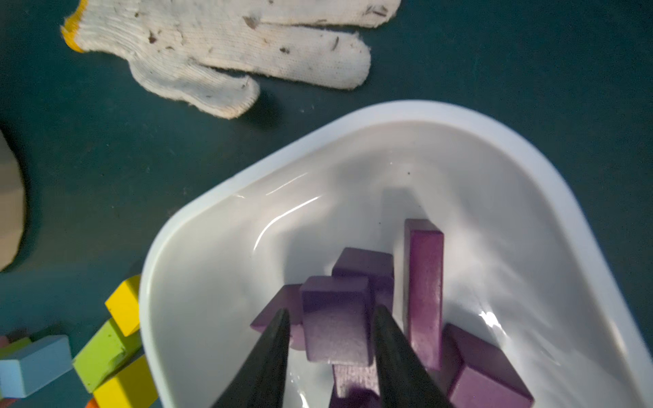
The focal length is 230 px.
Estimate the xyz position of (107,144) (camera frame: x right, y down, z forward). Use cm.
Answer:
(-17.7, -3.5, 18.3)

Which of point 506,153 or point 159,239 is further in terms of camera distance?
point 159,239

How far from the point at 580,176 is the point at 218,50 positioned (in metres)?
0.207

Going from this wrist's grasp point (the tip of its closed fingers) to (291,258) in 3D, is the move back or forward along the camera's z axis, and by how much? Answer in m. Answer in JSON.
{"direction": "forward", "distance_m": 0.050}

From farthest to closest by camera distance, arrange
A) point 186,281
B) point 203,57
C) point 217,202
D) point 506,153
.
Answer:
1. point 203,57
2. point 186,281
3. point 217,202
4. point 506,153

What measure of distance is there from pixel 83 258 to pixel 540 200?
0.306 m

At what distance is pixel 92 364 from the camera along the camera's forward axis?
0.180 m

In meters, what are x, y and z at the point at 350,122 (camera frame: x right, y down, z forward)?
(0.007, -0.020, 0.071)

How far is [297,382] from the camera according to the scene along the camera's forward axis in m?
0.148

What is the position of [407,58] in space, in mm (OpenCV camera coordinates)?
(45, -68, 126)

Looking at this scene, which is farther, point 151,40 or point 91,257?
point 91,257

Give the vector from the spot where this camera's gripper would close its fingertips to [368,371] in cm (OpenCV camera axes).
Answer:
(1.9, 2.6, 0.9)

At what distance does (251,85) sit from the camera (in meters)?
0.131

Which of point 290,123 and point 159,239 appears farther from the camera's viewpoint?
point 290,123

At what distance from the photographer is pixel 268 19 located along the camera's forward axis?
0.134 meters

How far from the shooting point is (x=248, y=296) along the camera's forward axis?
0.143 m

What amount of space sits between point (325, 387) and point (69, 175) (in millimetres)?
260

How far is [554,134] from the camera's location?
0.367ft

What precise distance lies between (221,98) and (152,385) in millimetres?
199

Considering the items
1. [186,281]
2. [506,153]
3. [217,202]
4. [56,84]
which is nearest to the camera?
[506,153]

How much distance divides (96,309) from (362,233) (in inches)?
9.44

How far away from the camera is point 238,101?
0.421 ft

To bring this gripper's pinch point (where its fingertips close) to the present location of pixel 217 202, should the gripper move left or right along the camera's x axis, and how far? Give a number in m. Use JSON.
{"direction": "left", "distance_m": 0.044}

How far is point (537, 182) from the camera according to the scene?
62 millimetres

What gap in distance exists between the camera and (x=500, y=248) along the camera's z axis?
0.110 meters

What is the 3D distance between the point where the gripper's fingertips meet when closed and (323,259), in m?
0.046

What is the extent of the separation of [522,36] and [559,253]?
104mm
